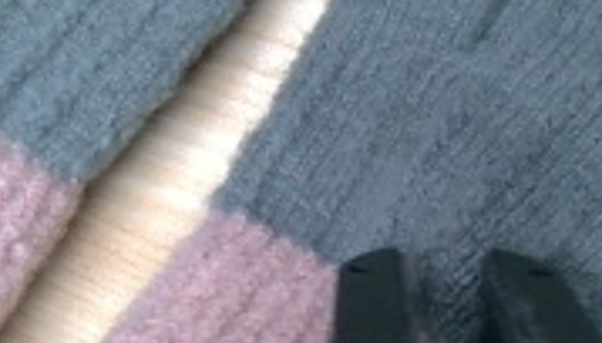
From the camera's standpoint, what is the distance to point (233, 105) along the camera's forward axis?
137 millimetres

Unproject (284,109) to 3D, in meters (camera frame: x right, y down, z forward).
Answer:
(-0.002, -0.010, 0.123)

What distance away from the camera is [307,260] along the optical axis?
3.76 inches

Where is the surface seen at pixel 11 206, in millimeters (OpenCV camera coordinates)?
(-46, 6, 121)

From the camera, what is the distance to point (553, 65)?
0.102 m

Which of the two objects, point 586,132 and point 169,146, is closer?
point 586,132

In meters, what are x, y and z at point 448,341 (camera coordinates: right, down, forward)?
(0.019, 0.022, 0.091)

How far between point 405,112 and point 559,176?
23 mm

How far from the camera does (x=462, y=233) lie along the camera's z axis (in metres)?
0.094

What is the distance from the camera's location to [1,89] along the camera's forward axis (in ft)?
0.430

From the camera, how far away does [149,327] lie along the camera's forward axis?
0.093 m

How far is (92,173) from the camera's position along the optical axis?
5.01 inches

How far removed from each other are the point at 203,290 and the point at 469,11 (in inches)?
2.22

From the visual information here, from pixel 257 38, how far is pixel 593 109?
66 millimetres

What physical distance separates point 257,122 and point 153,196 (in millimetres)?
23

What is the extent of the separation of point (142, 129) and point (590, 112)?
0.079 meters

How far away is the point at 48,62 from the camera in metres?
0.133

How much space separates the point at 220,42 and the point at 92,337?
0.192 feet

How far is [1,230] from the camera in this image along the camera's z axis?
0.394 feet
